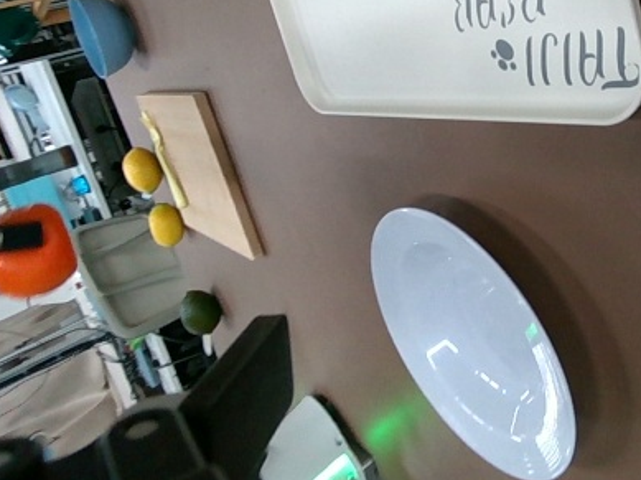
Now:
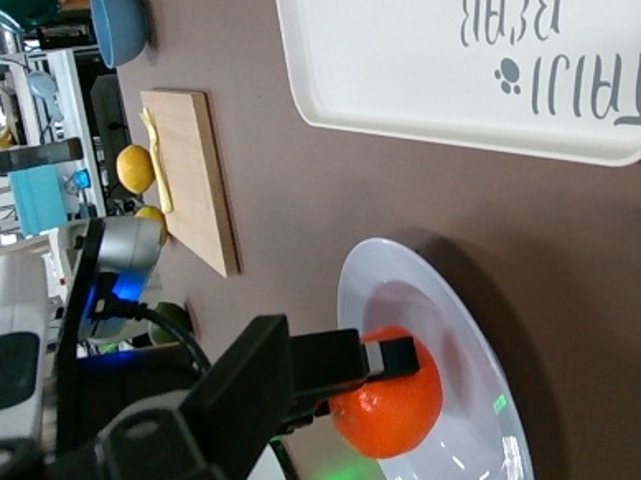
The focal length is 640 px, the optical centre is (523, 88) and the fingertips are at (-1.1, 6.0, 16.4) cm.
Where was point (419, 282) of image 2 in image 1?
[446, 241]
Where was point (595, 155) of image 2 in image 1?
[589, 117]
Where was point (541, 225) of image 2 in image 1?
[550, 179]
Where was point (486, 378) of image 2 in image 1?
[517, 313]
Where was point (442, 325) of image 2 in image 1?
[472, 275]
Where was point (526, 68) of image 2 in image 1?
[519, 47]
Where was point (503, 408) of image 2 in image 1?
[535, 335]
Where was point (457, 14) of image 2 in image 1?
[449, 3]
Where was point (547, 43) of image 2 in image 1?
[535, 24]
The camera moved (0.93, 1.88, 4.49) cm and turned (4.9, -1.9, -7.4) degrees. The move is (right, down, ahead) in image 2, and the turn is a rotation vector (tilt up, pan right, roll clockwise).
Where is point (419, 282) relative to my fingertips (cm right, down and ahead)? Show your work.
In image 1: (446, 241)
Lens distortion: small
Corrected for the turn = (446, 241) rotated by (-4.9, 1.9, 7.4) degrees = (443, 289)
Disparity in x = 443 − 419 = 24 px
Pixels from centre = 443 − 523 = -80 px
Depth = (focal length × move right − pixels from centre × move ahead) / disparity = (640 × 0.93 − (-80) × 4.49) / 24 = (595.2 − (-359.2)) / 24 = 954.4 / 24 = 39.8 cm
Right of the camera = (x − centre x) × depth / focal length = (419 − 523) × 39.8 / 640 = -6.5 cm
Down from the camera = (y − centre y) × depth / focal length = (282 − 88) × 39.8 / 640 = 12.1 cm
Offset = (right, down, depth) − fingertips = (-6.5, 12.1, 39.8) − (-1.1, 6.0, 16.4) = (-5.4, 6.1, 23.4) cm
Would closing now pinch that exact spot? no
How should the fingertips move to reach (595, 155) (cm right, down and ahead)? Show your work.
In image 1: (589, 117)
Lens distortion: small
Corrected for the turn = (589, 117) rotated by (-4.9, 1.9, 7.4) degrees = (603, 182)
Disparity in y = 182 − 155 = 27 px
Pixels from centre = 182 − 88 = 94 px
Depth = (focal length × move down − pixels from centre × move ahead) / disparity = (640 × 1.88 − 94 × 4.49) / 27 = (1203.2 − 422.06) / 27 = 781.14 / 27 = 28.9 cm
Right of the camera = (x − centre x) × depth / focal length = (595 − 523) × 28.9 / 640 = 3.3 cm
Down from the camera = (y − centre y) × depth / focal length = (155 − 88) × 28.9 / 640 = 3.0 cm
Offset = (right, down, depth) − fingertips = (3.3, 3.0, 28.9) − (-1.1, 6.0, 16.4) = (4.4, -3.0, 12.5) cm
Would closing now pinch that exact spot? no
